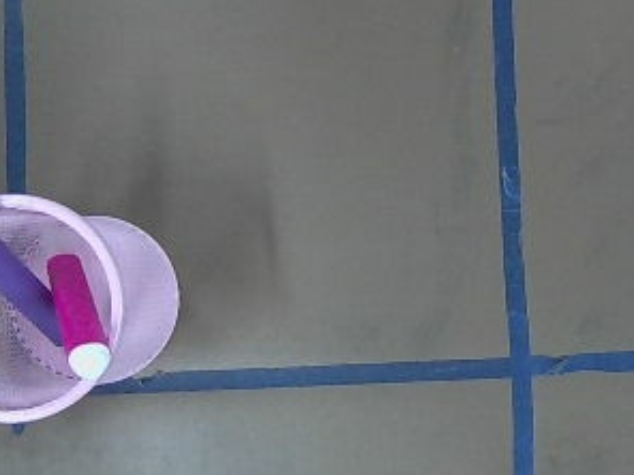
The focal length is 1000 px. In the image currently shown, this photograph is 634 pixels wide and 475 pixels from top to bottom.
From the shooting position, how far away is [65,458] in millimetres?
509

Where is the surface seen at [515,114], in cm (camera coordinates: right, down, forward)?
(9.8, -6.1, 48.6)

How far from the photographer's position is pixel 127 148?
0.510 meters

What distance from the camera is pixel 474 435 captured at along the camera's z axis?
483mm

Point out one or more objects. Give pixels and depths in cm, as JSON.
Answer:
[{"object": "purple pen", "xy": [1, 268], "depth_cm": 40.0}, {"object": "pink pen", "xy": [76, 304], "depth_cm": 41.5}]

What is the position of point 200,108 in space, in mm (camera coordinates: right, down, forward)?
(-57, -64, 505)

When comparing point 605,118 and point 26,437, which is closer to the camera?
point 605,118

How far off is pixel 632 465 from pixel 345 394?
14.5 centimetres

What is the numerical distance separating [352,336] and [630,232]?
0.147 m

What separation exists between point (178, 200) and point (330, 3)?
12.4cm

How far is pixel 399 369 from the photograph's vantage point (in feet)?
1.604

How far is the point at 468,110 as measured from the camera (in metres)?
0.488

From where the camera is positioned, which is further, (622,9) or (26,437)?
(26,437)

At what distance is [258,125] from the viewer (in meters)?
0.501

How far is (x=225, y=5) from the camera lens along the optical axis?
0.505m

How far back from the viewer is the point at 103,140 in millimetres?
511

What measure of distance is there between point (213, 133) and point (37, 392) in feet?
0.486
